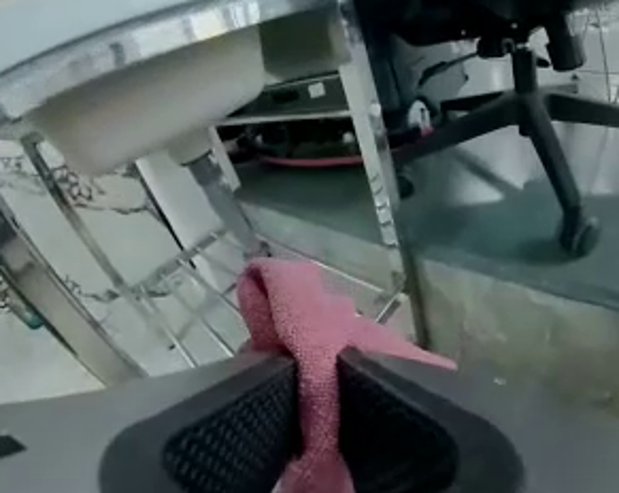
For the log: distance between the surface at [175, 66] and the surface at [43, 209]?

94.1 centimetres.

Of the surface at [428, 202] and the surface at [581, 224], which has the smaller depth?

The surface at [581, 224].

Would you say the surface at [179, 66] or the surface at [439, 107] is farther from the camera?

The surface at [439, 107].

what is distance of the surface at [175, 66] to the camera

27.5 centimetres.

